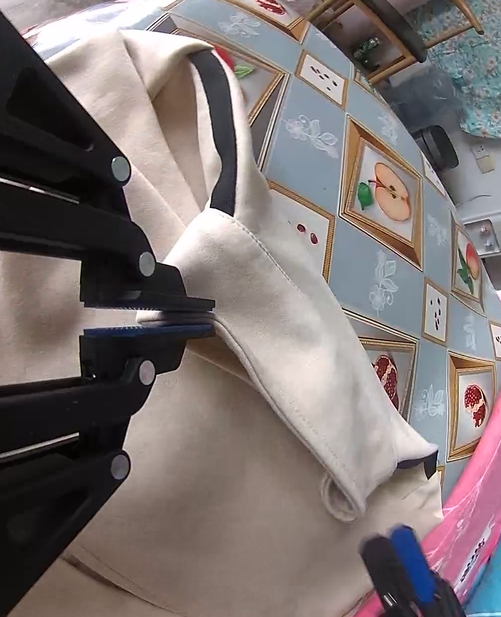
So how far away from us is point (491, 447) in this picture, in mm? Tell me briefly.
The depth at point (491, 447) is 324 mm.

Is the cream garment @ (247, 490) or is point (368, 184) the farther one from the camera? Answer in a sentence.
Comparing how far the cream garment @ (247, 490) and point (368, 184) are from the camera, the farther is point (368, 184).

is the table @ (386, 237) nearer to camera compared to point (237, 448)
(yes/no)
No

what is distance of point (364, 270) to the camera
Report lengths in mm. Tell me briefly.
Point (364, 270) lies at roughly 239 mm from the camera.

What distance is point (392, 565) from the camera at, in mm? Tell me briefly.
From the lens, point (392, 565) is about 97 mm away.

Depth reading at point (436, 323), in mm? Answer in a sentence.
From where the picture was taken, point (436, 323) is about 299 mm away.

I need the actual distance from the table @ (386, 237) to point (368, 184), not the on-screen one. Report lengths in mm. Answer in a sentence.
The segment joining the table @ (386, 237) and point (368, 184) has a length of 53 mm.

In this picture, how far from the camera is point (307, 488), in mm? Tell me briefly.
Point (307, 488) lies at roughly 171 mm from the camera.

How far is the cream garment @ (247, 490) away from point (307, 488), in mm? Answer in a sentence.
The vector from the cream garment @ (247, 490) to point (307, 488) has a length of 44 mm.

